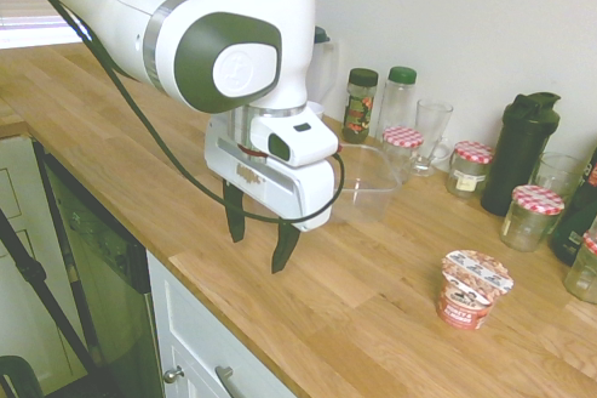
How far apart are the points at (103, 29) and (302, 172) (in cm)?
22.5
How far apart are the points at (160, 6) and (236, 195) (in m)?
0.258
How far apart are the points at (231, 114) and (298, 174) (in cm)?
9.9
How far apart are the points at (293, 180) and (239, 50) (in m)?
0.158
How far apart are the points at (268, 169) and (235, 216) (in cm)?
11.9
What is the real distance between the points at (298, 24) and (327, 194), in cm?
17.1
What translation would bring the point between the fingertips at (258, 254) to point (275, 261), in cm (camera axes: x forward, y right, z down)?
-4.2, 2.6, 1.0
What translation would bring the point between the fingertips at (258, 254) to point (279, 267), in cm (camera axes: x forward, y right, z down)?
-3.7, 3.0, 1.7
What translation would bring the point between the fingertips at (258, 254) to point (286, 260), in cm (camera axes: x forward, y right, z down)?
-3.6, 4.0, 0.8
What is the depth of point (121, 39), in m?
0.429
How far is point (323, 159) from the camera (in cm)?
50.7
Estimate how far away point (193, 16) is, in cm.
38.2
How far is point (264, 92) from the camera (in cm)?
43.8
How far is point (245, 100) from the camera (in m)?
0.423
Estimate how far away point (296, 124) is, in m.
0.502
